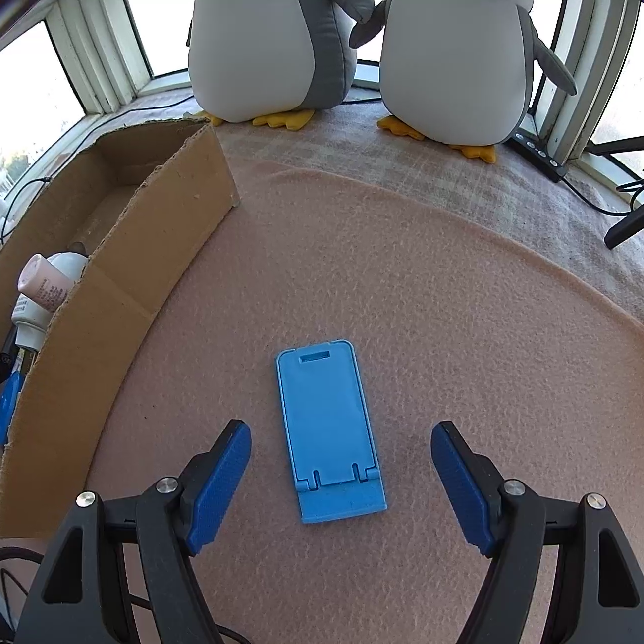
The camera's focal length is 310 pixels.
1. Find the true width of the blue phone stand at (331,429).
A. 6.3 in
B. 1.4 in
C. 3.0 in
B.
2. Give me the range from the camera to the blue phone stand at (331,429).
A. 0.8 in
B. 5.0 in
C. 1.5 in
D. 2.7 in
B.
